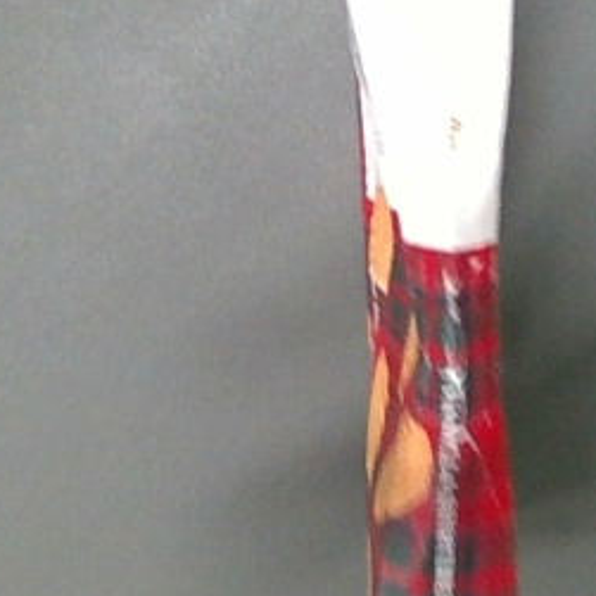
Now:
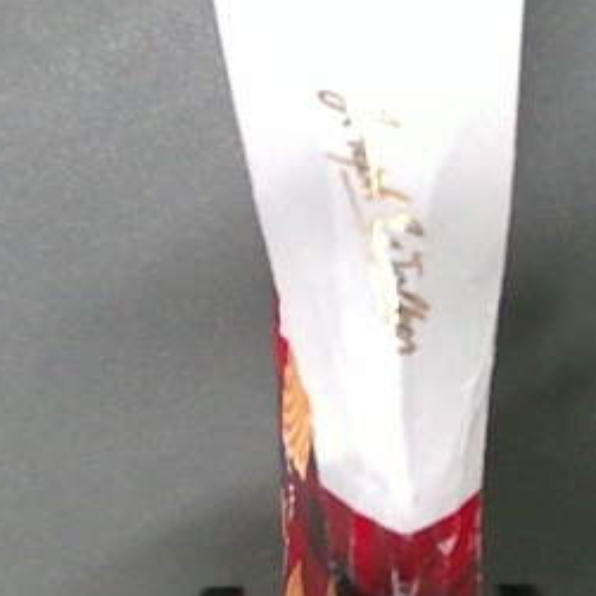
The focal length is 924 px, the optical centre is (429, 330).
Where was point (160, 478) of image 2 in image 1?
[282, 307]
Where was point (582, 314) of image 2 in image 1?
[579, 183]
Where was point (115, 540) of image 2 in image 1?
[251, 352]
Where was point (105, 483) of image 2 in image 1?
[244, 311]
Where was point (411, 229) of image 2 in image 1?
[447, 89]
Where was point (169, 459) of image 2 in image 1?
[289, 293]
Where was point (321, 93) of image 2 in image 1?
[396, 15]
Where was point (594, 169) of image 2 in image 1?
[585, 78]
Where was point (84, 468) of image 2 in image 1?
[230, 301]
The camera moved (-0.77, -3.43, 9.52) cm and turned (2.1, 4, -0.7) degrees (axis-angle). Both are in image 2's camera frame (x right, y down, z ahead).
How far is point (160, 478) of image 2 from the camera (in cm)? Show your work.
Same point in image 1: (282, 307)
Lens distortion: small
With the camera's turn undone = (282, 307) rotated by (-2.1, -4, 0.7) degrees = (215, 339)
Parallax in y = 339 - 478 = -139 px
Pixels from centre = 339 - 330 = 9 px
Depth = (focal length * move down - pixels from centre * move ahead) / parallax = (924 * (-3.43) - 9 * 9.52) / (-139) = (-3169.32 - 85.68) / (-139) = -3255 / (-139) = 23.4 cm
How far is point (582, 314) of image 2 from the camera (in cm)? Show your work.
Same point in image 1: (579, 183)
Lens distortion: small
With the camera's turn undone = (579, 183) rotated by (-2.1, -4, 0.7) degrees = (514, 220)
Parallax in y = 220 - 314 = -94 px
Pixels from centre = 220 - 330 = -110 px
Depth = (focal length * move down - pixels from centre * move ahead) / parallax = (924 * (-3.43) - (-110) * 9.52) / (-94) = (-3169.32 - (-1047.2)) / (-94) = -2122.12 / (-94) = 22.6 cm
